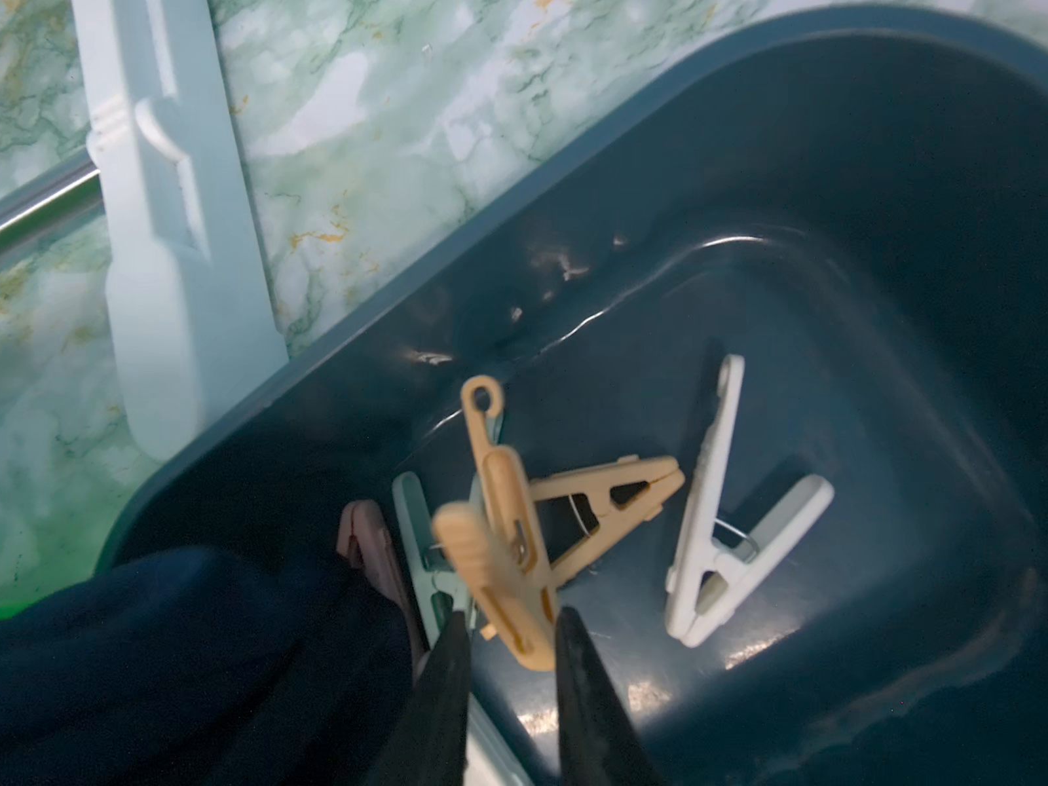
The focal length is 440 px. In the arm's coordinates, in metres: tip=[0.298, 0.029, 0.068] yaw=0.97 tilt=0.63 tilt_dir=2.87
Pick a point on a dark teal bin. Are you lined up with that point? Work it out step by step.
Dark teal bin: pixel (866, 204)
Going straight down, the gripper lands at: (501, 633)
Gap right in the image ≈ 0.090 m
Gap up in the image ≈ 0.097 m
Image right, in the arm's axes = (cos(yaw), sin(yaw)) = (cos(0.97), sin(0.97)) = (0.565, 0.825)
Image up, in the arm's axes = (-sin(yaw), cos(yaw)) = (-0.825, 0.565)
Move = gap right × image right + gap up × image up = 0.090 × (0.565, 0.825) + 0.097 × (-0.825, 0.565) = (-0.029, 0.129) m
Target = tip + move = (0.298, 0.029) + (-0.029, 0.129) = (0.269, 0.158) m
Length of the move = √((-0.029)² + 0.129²) = 0.132 m
Lined up (within 0.02 m)? 0.132 ≥ 0.02, so no
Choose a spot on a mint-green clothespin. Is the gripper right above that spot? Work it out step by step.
Mint-green clothespin: pixel (419, 538)
Going straight down, the gripper lands at: (501, 633)
Gap right in the image ≈ -0.036 m
Gap up in the image ≈ 0.010 m
Image right, in the arm's axes = (cos(yaw), sin(yaw)) = (cos(0.97), sin(0.97)) = (0.565, 0.825)
Image up, in the arm's axes = (-sin(yaw), cos(yaw)) = (-0.825, 0.565)
Move = gap right × image right + gap up × image up = -0.036 × (0.565, 0.825) + 0.010 × (-0.825, 0.565) = (-0.029, -0.024) m
Target = tip + move = (0.298, 0.029) + (-0.029, -0.024) = (0.269, 0.005) m
Length of the move = √((-0.029)² + (-0.024)²) = 0.038 m
Lined up (within 0.02 m)? 0.038 ≥ 0.02, so no
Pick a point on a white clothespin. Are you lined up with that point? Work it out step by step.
White clothespin: pixel (698, 523)
Going straight down, the gripper lands at: (501, 633)
Gap right in the image ≈ 0.048 m
Gap up in the image ≈ 0.018 m
Image right, in the arm's axes = (cos(yaw), sin(yaw)) = (cos(0.97), sin(0.97)) = (0.565, 0.825)
Image up, in the arm's axes = (-sin(yaw), cos(yaw)) = (-0.825, 0.565)
Move = gap right × image right + gap up × image up = 0.048 × (0.565, 0.825) + 0.018 × (-0.825, 0.565) = (0.012, 0.050) m
Target = tip + move = (0.298, 0.029) + (0.012, 0.050) = (0.310, 0.079) m
Length of the move = √(0.012² + 0.050²) = 0.051 m
Lined up (within 0.02 m)? 0.051 ≥ 0.02, so no
